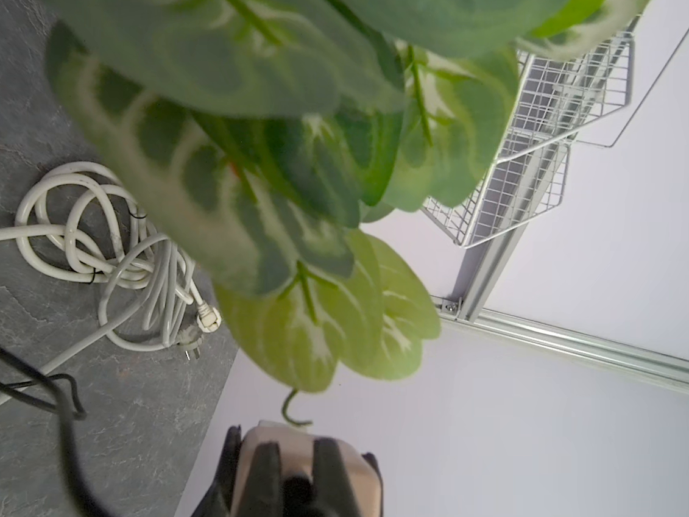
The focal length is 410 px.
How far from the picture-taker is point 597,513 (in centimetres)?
71.3

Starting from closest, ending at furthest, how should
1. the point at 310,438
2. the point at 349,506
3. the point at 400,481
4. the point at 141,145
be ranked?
1. the point at 141,145
2. the point at 349,506
3. the point at 310,438
4. the point at 400,481

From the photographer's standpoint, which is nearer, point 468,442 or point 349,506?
point 349,506

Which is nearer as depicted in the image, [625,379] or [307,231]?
[307,231]

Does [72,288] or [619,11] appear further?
[72,288]

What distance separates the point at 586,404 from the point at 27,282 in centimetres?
84.2

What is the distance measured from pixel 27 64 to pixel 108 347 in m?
0.249

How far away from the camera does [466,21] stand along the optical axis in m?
0.093

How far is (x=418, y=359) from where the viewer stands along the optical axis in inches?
4.68

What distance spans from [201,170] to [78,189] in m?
0.297

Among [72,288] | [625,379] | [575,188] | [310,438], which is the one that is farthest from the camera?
[625,379]

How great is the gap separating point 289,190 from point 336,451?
54 millimetres

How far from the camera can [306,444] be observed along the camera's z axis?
0.106 m

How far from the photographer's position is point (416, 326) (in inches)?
4.70

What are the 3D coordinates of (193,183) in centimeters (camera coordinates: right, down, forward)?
(-2.3, -1.1, 5.9)

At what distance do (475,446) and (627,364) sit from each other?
0.290 m

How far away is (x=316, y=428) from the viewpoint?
75.9 centimetres

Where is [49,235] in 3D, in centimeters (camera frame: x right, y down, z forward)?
(-21.8, -1.5, 27.3)

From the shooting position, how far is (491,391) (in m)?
0.791

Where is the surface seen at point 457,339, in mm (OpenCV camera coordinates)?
(205, 140, 833)

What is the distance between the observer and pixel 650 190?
0.531m

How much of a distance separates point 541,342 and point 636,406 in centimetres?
16.3

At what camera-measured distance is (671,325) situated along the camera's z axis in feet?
2.362
